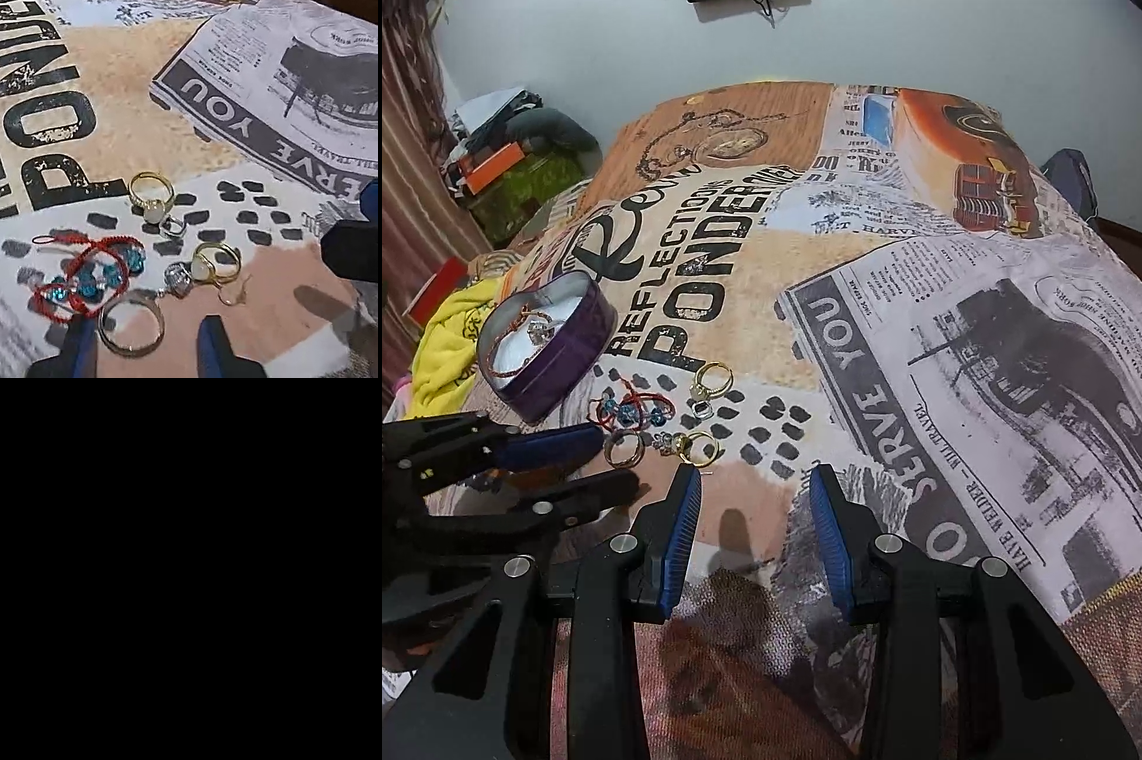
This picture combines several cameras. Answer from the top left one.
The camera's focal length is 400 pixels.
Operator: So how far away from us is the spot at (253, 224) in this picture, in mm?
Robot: about 170 mm
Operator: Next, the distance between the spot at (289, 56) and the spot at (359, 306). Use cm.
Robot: about 17.6 cm
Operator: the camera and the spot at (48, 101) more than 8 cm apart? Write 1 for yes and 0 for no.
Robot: 1
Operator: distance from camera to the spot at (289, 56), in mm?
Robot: about 260 mm
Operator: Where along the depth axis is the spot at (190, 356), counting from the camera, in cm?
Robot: about 12.2 cm
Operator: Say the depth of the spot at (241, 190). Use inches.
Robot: about 7.2 in
